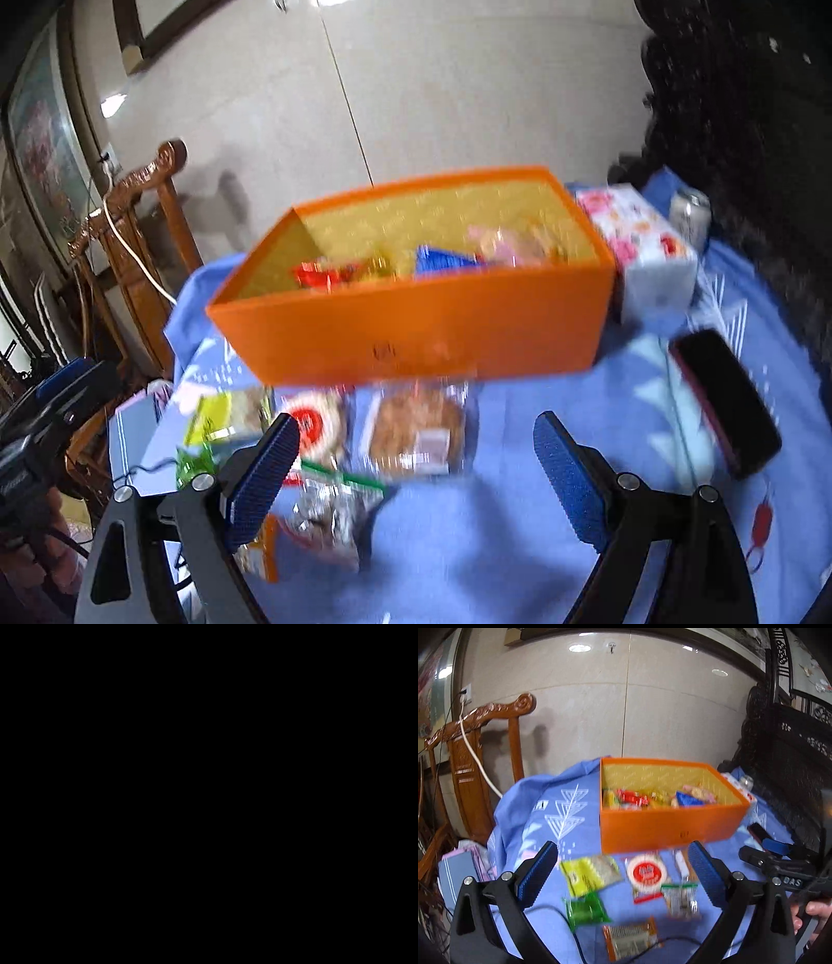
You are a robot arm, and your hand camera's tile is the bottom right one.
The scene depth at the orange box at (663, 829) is 27.3 cm.
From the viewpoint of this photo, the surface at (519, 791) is 37.5 cm away.
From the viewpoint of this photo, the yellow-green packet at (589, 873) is 23.7 cm away.
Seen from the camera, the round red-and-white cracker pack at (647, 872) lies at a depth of 25.5 cm.
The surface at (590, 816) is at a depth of 39.0 cm.
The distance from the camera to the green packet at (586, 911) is 18.3 cm.
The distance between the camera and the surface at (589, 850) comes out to 30.8 cm.
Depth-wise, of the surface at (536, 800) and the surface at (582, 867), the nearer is the surface at (582, 867).
